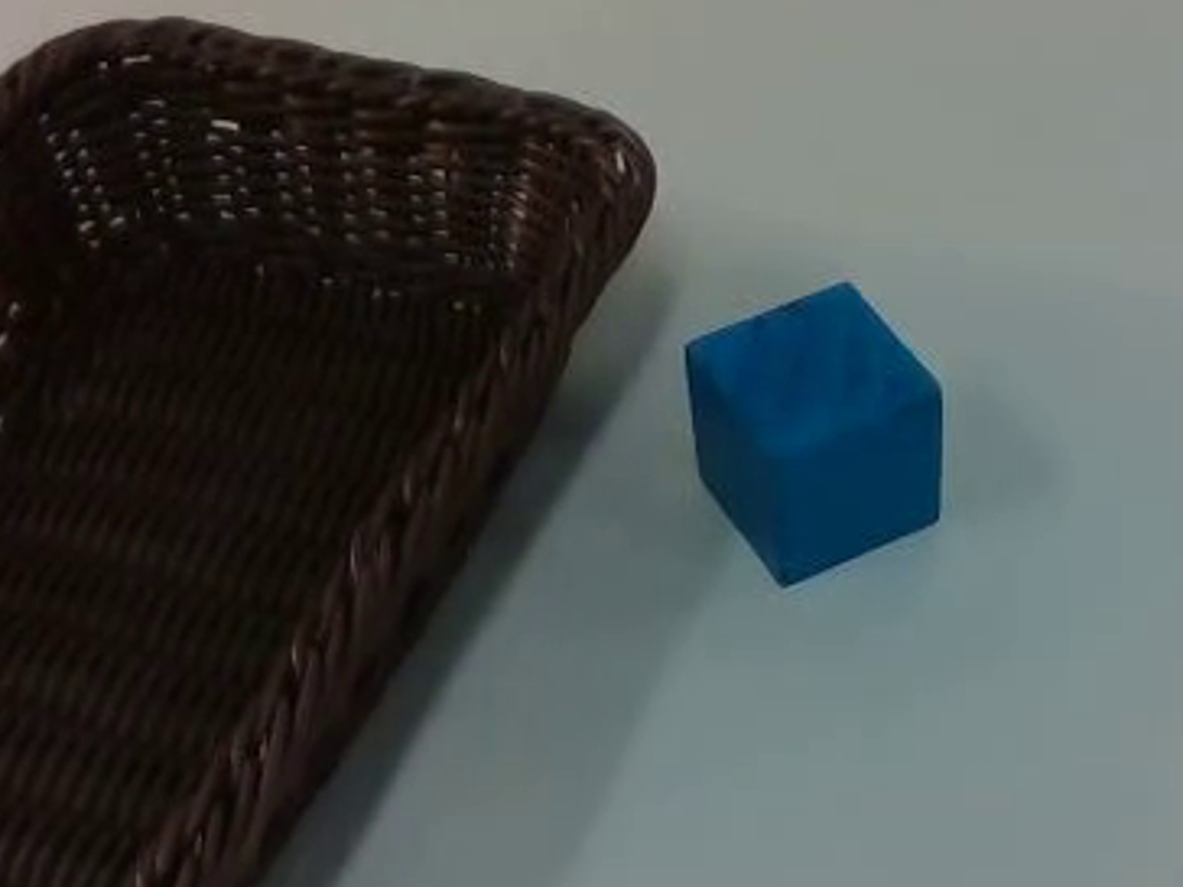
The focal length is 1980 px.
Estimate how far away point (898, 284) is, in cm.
58.8
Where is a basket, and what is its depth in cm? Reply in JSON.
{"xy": [125, 475], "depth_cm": 52.6}
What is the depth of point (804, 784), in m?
0.469
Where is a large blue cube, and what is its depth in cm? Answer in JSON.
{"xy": [814, 430], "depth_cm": 47.7}
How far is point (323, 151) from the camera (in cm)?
55.6
